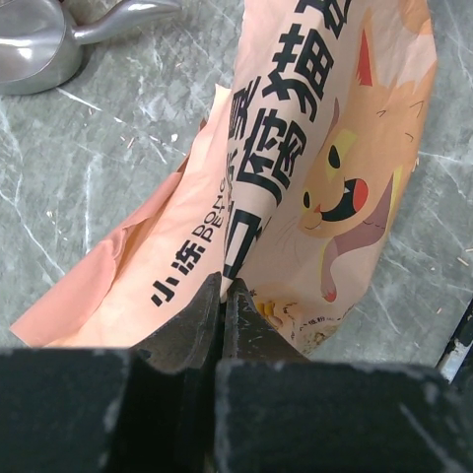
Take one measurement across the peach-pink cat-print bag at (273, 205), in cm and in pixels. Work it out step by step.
Actual size ≈ 12.2 cm
Opposite edges: (192, 147), (371, 275)
Apparent size = √((371 − 192)² + (275 − 147)²) = 220 px
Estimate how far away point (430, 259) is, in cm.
26.8
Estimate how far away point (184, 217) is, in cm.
19.4
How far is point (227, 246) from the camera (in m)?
0.123
